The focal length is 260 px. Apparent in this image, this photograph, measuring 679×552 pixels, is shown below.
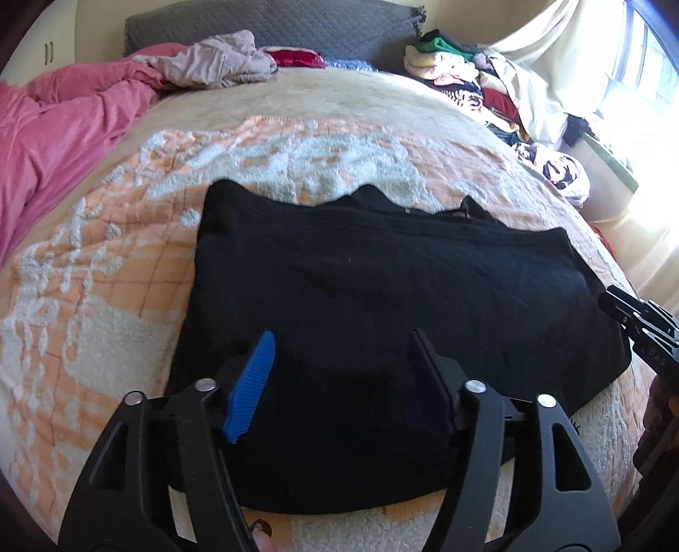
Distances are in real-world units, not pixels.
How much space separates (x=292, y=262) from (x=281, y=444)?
0.349 ft

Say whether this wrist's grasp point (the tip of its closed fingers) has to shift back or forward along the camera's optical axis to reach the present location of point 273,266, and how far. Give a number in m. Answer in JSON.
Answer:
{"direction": "forward", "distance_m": 0.027}

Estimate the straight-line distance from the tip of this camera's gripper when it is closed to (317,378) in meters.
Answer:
0.023

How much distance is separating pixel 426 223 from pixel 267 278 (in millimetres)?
158

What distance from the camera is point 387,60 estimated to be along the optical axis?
1372mm

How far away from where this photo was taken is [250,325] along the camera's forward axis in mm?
129

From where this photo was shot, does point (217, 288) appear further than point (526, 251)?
No

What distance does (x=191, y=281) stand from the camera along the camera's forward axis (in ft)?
0.571

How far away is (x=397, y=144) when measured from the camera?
414 mm

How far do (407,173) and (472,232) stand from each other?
0.139 metres

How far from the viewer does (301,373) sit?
0.395ft

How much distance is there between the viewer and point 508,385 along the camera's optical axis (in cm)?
13.2

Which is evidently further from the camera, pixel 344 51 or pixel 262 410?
pixel 344 51

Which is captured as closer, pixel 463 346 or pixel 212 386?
pixel 212 386

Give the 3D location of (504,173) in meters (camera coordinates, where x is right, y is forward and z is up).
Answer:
(0.338, 0.430, 0.199)

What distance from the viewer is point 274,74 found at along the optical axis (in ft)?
2.574

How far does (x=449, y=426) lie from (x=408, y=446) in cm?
6.0

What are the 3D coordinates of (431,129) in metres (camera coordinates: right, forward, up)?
(0.225, 0.539, 0.341)

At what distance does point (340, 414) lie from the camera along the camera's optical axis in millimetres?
112

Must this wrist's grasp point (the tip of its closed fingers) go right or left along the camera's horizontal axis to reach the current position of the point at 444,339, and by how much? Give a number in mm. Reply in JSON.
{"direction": "right", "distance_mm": 66}

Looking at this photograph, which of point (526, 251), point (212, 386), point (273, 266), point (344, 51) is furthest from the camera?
point (344, 51)

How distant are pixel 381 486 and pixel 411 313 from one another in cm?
10.3

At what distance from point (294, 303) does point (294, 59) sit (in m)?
1.495

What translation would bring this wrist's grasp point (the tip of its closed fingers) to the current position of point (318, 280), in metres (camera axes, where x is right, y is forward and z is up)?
(-0.012, 0.027, 0.029)

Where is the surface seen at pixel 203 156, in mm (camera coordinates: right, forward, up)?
(-178, 286, 149)

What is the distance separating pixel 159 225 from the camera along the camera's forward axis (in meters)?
0.202

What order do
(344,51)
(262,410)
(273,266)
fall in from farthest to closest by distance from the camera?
(344,51) > (273,266) > (262,410)
